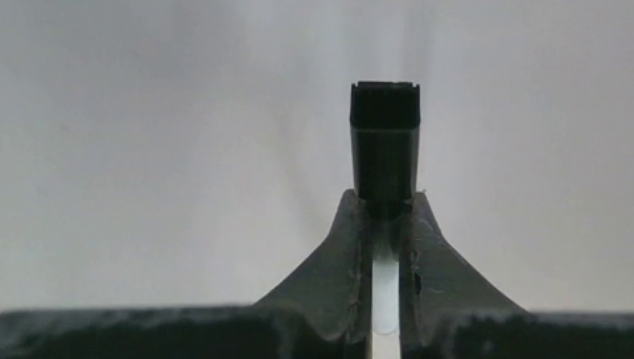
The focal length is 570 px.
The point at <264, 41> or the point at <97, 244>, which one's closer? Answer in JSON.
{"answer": "point at <264, 41>"}
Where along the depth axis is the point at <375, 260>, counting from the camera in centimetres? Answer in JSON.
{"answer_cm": 10.0}
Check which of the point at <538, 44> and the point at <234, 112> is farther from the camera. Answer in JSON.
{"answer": "point at <234, 112>"}
